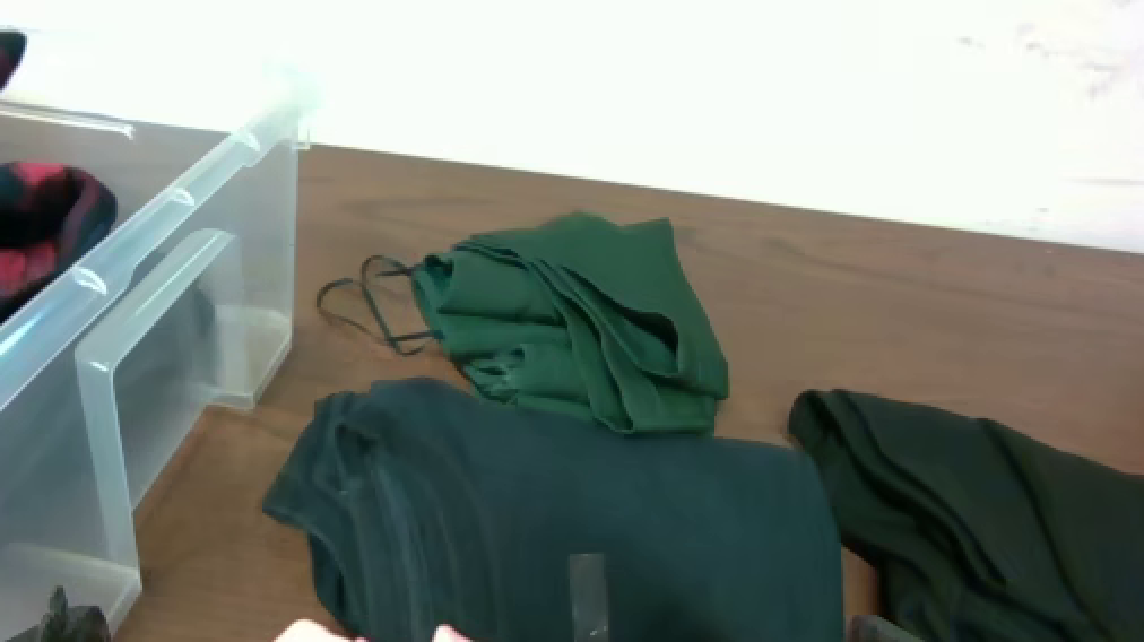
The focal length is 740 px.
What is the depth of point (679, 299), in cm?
36.7
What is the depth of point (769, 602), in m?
0.253
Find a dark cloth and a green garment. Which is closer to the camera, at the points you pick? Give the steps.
Dark cloth: pixel (618, 554), depth ≈ 26.0 cm
Green garment: pixel (561, 313), depth ≈ 34.7 cm
Depths: 26.0 < 34.7
Closer: dark cloth
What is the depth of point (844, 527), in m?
0.300
